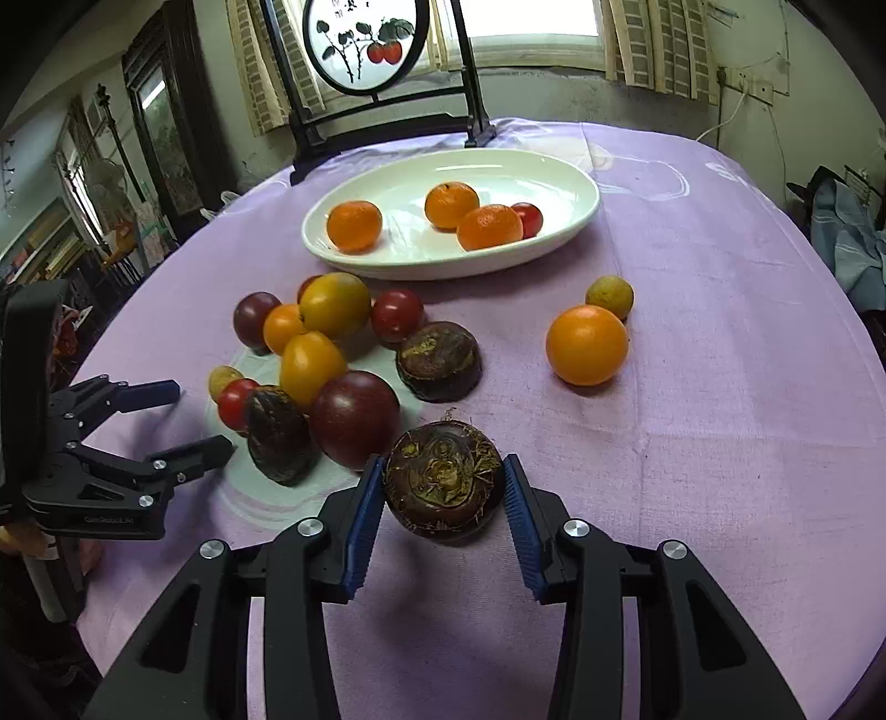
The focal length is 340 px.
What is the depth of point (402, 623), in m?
0.10
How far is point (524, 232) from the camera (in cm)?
22.0
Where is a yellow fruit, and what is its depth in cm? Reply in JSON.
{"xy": [336, 303], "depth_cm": 16.4}
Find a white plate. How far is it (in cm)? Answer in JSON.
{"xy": [533, 173], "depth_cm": 29.6}
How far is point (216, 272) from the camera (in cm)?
32.8
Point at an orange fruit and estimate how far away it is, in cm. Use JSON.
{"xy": [586, 346], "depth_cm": 13.6}
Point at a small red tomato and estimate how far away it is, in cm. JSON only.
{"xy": [398, 310], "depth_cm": 17.9}
